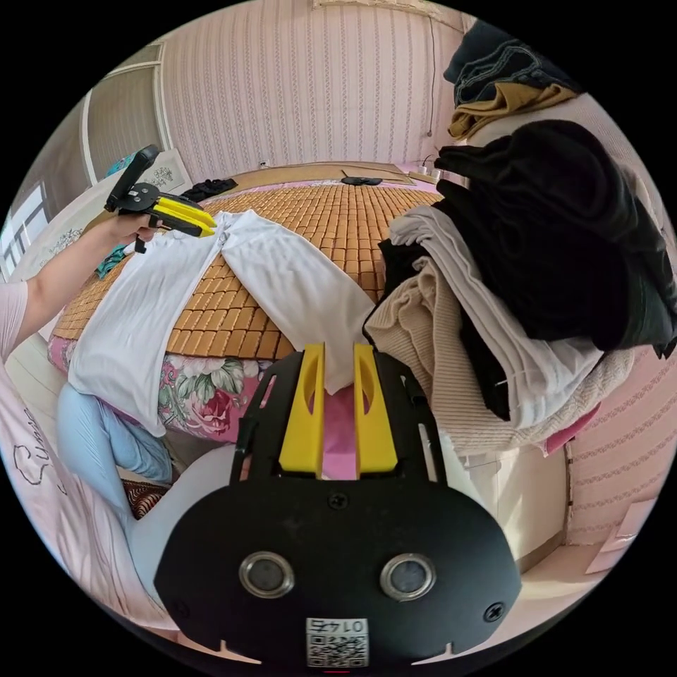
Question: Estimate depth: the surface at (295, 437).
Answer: 6.6cm

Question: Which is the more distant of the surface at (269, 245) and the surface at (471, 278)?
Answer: the surface at (269, 245)

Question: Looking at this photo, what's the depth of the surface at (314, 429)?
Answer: 6.9cm

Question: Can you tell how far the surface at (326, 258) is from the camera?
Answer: 35.9cm

